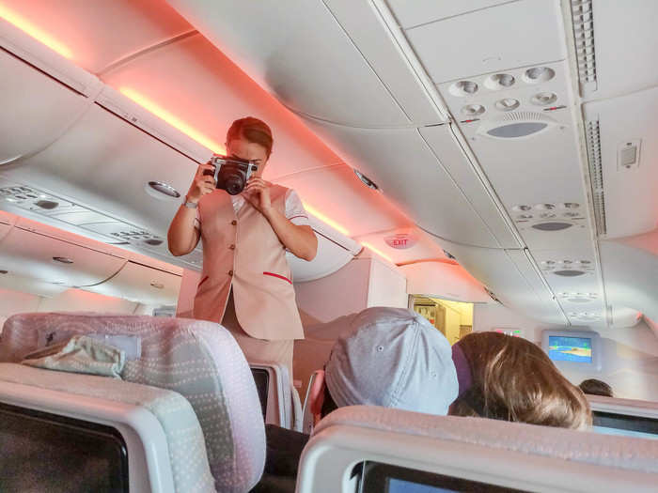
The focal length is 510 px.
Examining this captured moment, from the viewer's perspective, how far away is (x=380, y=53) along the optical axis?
2047 millimetres

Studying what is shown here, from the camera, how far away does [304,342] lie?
680 cm

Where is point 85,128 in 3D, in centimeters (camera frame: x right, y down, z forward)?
(-144, -70, 304)

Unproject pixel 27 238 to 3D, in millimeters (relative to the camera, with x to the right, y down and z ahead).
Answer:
(-3196, -80, 5449)

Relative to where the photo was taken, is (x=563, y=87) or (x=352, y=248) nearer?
(x=563, y=87)

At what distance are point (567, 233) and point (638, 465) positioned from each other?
13.9 ft

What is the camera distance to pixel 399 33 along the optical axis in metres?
1.92

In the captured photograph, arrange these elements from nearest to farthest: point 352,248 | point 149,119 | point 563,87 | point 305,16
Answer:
point 305,16 < point 563,87 < point 149,119 < point 352,248

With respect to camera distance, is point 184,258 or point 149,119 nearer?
point 149,119

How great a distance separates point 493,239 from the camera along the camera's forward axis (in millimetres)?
4730

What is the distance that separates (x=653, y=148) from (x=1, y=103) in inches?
135

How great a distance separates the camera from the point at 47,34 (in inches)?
110

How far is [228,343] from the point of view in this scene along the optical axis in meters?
0.86

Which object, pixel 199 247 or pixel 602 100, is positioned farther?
pixel 199 247

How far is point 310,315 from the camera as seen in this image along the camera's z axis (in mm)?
6801

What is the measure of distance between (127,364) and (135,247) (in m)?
4.81

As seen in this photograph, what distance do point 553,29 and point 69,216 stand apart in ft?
13.1

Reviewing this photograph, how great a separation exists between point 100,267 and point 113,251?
28cm

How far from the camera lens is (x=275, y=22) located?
190 centimetres

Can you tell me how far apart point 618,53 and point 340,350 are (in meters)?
1.67

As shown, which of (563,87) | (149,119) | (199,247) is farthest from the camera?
(199,247)

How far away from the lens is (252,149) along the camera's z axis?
7.14 feet

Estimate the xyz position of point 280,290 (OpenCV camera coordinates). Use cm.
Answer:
(-20, 18, 210)
